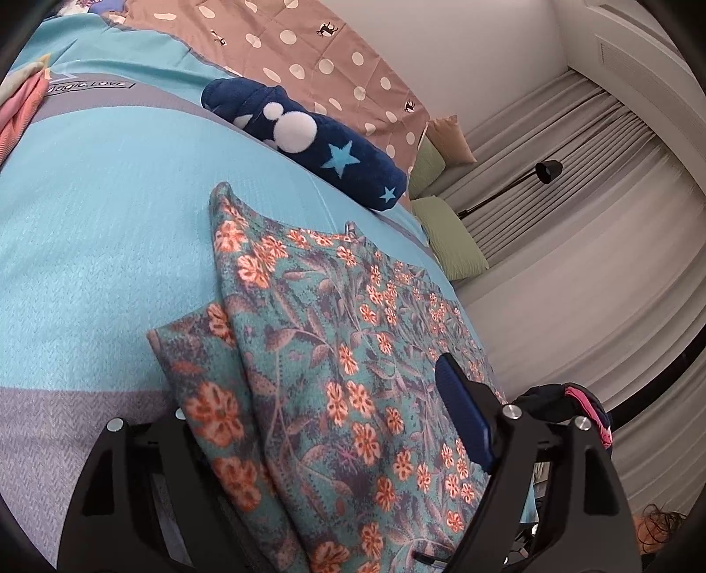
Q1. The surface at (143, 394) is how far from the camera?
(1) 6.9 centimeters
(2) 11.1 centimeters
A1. 1

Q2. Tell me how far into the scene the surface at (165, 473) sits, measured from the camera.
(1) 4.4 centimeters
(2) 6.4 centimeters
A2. 1

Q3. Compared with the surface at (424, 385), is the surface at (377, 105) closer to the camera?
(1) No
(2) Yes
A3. 1

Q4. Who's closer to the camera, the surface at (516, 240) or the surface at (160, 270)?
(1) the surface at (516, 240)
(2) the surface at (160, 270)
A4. 2

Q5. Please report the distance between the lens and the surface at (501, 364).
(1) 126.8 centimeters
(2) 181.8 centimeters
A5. 1

